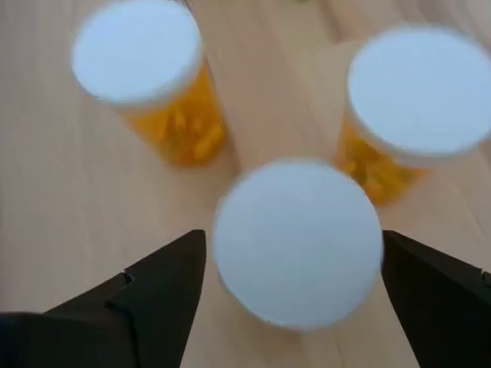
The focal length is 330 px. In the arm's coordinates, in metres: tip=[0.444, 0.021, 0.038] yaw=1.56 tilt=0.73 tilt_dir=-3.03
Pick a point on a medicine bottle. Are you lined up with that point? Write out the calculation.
Medicine bottle: at (297, 240)
Where the gripper would land if lowered vertically: (298, 242)
Error right in the image ≈ 0.000 m
Error up in the image ≈ -0.004 m
Image right, in the arm's axes = (cos(yaw), sin(yaw)) = (cos(1.56), sin(1.56)) = (0.011, 1.000)
Image up, in the arm's axes = (-sin(yaw), cos(yaw)) = (-1.000, 0.011)
Move = error right * image right + error up * image up = 0.000 * (0.011, 1.000) + (-0.004) * (-1.000, 0.011) = (0.004, 0.000) m
New position = tip + move = (0.444, 0.021) + (0.004, 0.000) = (0.448, 0.021) m
Distance to move = sqrt(0.004^2 + 0.000^2) = 0.004 m
Lined up (within 0.02 m)? 0.004 < 0.02, so yes
